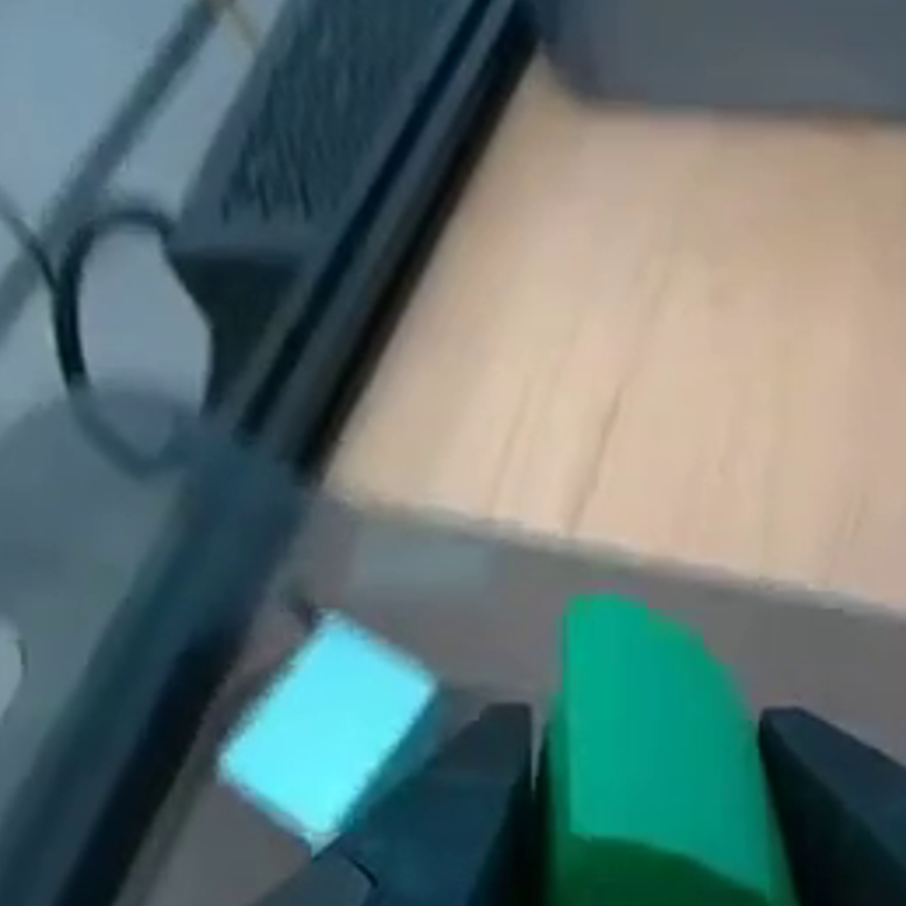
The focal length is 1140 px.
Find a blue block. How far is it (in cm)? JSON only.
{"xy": [337, 729], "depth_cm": 21.4}
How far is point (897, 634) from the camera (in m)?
0.174
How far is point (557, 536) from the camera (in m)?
0.249
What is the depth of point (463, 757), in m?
0.092
